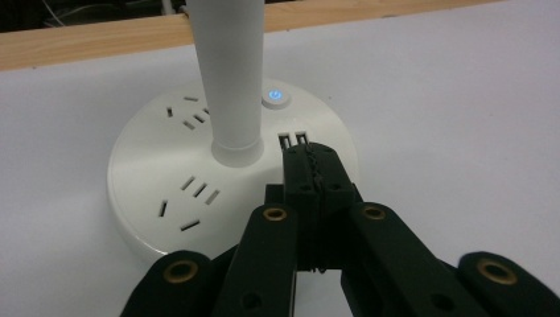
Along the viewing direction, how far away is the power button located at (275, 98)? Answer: about 15.4 cm
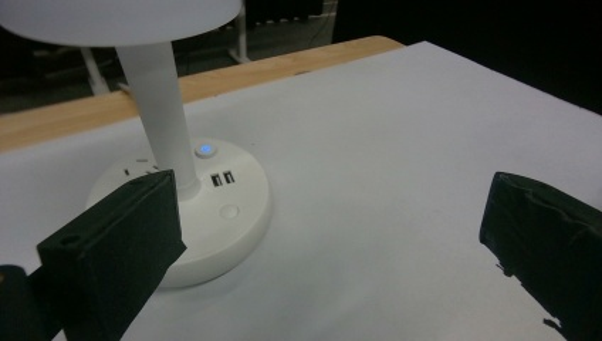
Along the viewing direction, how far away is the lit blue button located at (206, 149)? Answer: about 23.1 cm
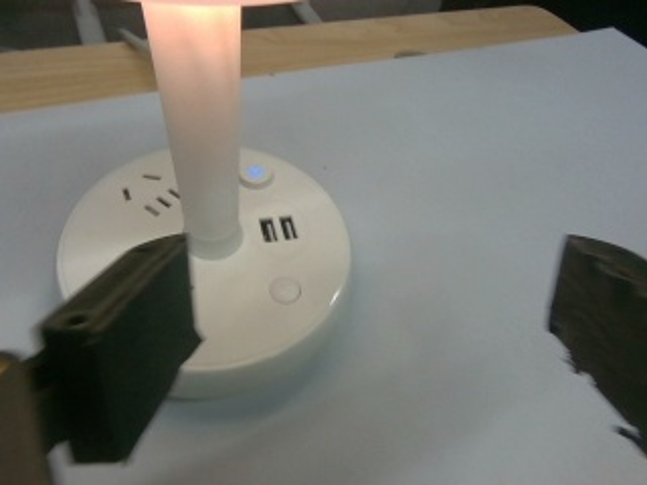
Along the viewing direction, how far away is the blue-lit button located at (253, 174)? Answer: about 20.1 cm
